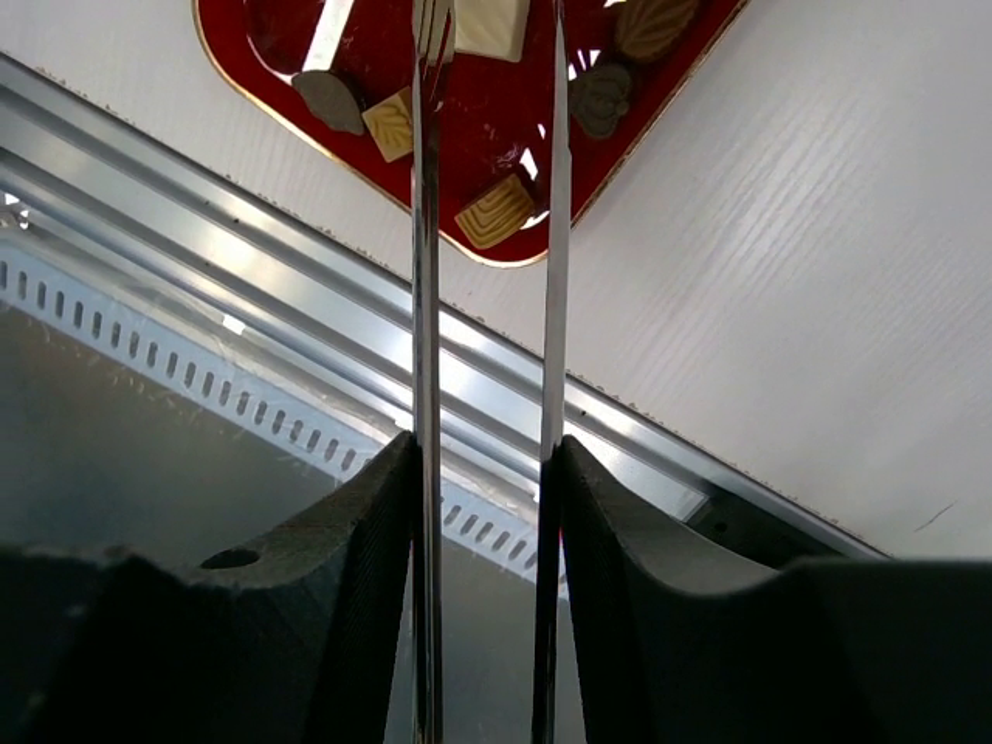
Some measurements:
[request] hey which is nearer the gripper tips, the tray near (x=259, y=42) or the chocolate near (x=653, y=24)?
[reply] The chocolate
